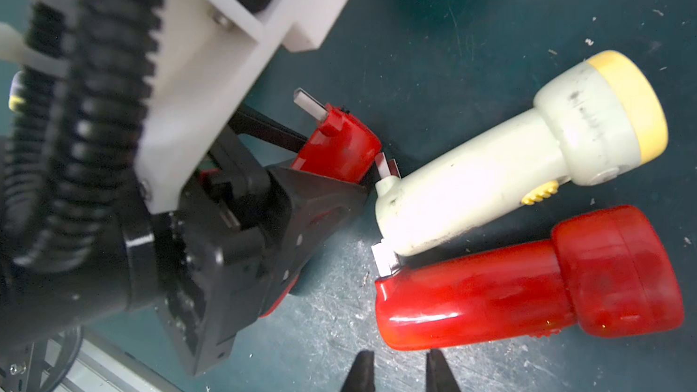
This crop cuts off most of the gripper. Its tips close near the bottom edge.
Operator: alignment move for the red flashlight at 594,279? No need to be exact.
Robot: Needs 3 in to the right and 0 in up to point at the red flashlight at 594,279.
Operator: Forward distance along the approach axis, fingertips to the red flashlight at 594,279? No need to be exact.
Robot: Approximately 1 in.
